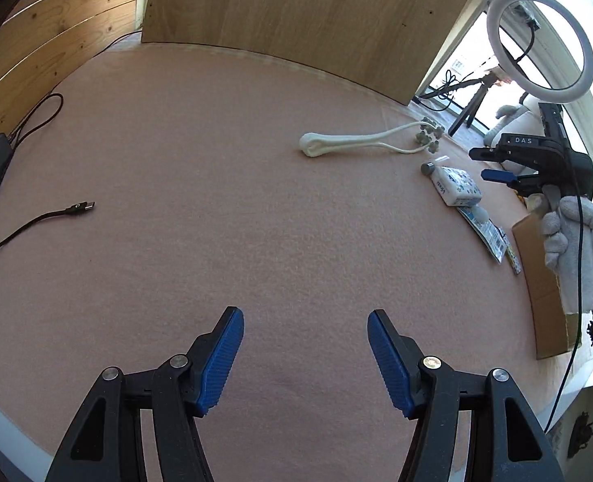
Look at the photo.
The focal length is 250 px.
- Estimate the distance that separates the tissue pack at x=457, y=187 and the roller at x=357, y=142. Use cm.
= 14.7
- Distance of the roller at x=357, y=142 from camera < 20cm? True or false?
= false
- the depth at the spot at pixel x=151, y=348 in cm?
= 13.2
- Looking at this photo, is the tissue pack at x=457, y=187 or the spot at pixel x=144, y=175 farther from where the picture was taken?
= tissue pack at x=457, y=187
